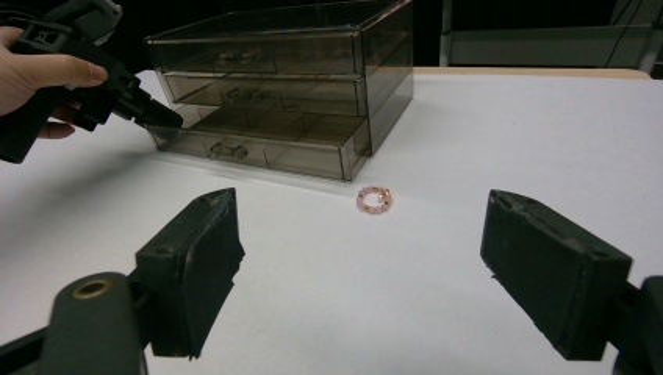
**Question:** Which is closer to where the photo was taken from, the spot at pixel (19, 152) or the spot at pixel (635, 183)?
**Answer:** the spot at pixel (635, 183)

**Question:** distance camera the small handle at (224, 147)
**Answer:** around 0.307 m

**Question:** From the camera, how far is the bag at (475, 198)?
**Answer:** not found

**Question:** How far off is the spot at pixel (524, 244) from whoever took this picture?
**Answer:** around 0.080 m

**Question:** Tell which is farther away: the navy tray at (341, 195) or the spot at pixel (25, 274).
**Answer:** navy tray not visible

